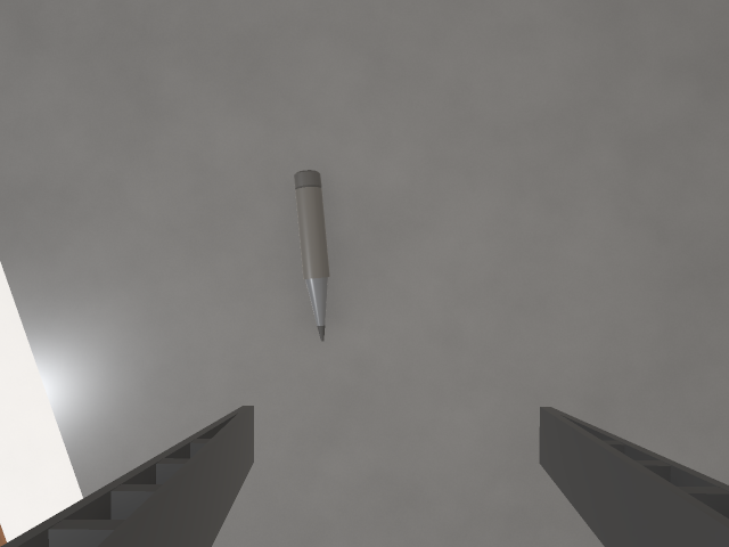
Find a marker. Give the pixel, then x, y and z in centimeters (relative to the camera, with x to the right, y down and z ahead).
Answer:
(313,242), at (-2.5, -1.5, 20.1)

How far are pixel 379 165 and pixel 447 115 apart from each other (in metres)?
0.04

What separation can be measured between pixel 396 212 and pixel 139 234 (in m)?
0.14

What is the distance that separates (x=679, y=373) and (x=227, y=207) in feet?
0.82

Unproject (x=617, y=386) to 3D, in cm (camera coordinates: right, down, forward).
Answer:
(13.2, 5.9, 21.1)

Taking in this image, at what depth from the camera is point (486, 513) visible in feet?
0.69

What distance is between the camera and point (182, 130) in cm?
21.6

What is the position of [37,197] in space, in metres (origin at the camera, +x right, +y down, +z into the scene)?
(-0.175, -0.041, 0.217)

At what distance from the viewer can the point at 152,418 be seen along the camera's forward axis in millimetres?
215

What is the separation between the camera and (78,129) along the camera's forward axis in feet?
0.71

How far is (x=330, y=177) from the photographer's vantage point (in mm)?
214

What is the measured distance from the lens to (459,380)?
0.21 m

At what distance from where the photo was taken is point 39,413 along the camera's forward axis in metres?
0.22

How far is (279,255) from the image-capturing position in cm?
21.5

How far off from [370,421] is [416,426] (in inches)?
0.95
